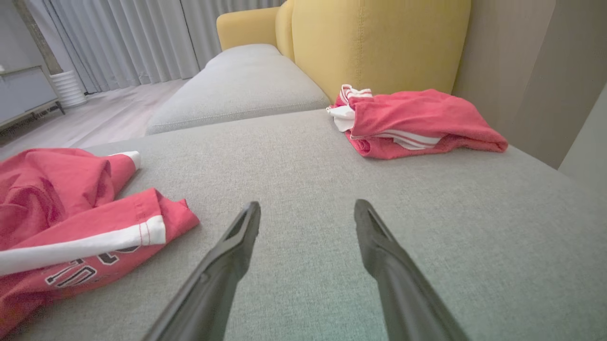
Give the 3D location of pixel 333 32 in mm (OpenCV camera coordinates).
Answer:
(85, -458, 671)

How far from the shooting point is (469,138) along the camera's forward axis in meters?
0.293

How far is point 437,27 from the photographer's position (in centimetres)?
54.0

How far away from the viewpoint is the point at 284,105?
2.180ft

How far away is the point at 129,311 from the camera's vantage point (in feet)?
0.544

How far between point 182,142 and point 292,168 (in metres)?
0.205

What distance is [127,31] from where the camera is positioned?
2932mm

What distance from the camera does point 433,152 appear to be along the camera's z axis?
29.1 centimetres

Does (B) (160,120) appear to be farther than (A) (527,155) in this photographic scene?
Yes

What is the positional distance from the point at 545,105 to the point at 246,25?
2739 millimetres

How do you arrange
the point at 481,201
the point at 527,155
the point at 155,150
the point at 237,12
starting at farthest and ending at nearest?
the point at 237,12 → the point at 155,150 → the point at 527,155 → the point at 481,201

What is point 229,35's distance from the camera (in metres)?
2.484

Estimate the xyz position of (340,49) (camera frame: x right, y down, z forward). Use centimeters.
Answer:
(9.9, -37.9, 62.7)

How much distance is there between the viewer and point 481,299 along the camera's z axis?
0.161m

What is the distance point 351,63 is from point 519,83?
1.244ft

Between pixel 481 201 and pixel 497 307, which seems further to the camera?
pixel 481 201

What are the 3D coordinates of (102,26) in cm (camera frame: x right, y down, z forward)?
(-258.4, -209.2, 283.9)

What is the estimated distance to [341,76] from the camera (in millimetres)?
657

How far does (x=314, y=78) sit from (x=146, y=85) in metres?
3.353

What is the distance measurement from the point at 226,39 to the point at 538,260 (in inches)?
120.26

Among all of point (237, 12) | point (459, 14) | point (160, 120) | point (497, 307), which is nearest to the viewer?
point (497, 307)

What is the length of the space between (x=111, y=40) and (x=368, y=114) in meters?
4.191

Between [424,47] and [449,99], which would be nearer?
[449,99]
